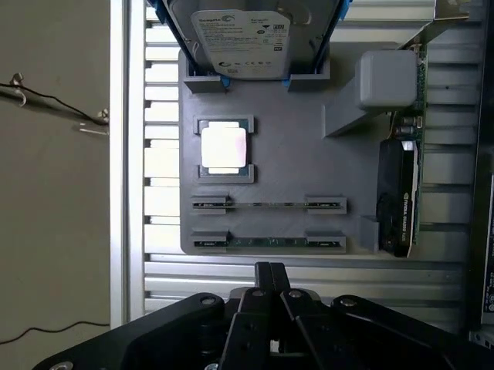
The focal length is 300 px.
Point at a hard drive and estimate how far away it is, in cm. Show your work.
Location: (235, 38)
Opposite edges: (178, 40), (328, 40)
Size in the image = 328 - 178 = 150 px
Real size ≈ 10.6 cm
Depth = focal length · real size / size in the image = 300 · 10.6 / 150 = 21.2 cm
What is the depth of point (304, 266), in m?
0.313
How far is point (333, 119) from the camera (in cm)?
26.2
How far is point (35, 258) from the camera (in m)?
1.244
